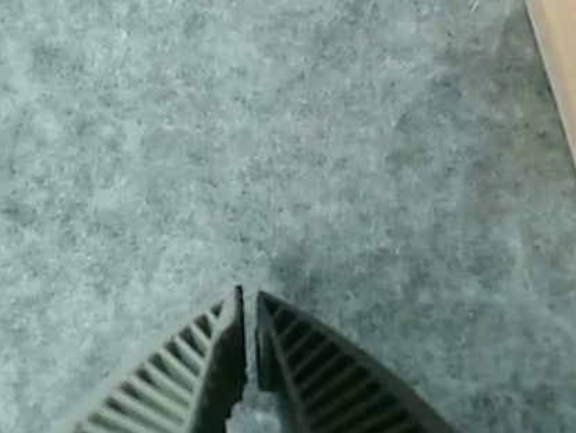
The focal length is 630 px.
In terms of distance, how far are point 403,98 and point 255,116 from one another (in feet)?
0.126

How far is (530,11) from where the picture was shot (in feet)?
0.537

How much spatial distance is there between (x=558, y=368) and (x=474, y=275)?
0.093 feet

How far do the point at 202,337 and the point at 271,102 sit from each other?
0.073m

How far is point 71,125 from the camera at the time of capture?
0.168 m

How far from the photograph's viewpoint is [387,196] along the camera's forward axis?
15.7 cm

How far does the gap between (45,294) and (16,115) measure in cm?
4.9

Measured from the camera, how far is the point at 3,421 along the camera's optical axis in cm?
15.4

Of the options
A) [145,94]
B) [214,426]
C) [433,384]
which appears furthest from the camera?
[145,94]

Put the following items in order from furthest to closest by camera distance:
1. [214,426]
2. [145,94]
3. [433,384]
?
[145,94], [433,384], [214,426]

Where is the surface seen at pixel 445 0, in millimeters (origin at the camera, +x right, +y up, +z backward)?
(42, 57, -167)

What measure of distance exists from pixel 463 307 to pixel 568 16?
77 millimetres

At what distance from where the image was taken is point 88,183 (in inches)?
6.48

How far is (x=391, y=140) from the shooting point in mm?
160

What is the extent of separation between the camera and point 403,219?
156 millimetres

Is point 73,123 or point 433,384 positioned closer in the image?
point 433,384

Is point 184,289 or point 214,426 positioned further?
point 184,289

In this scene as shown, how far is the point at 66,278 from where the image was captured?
16.0 cm

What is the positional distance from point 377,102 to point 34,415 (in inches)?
4.51

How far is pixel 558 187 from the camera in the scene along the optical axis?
0.506ft

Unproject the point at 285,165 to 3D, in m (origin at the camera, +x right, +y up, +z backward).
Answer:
(-0.001, 0.013, -0.161)

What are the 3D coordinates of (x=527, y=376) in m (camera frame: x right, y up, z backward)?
(0.056, -0.037, -0.145)

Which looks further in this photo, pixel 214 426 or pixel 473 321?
pixel 473 321
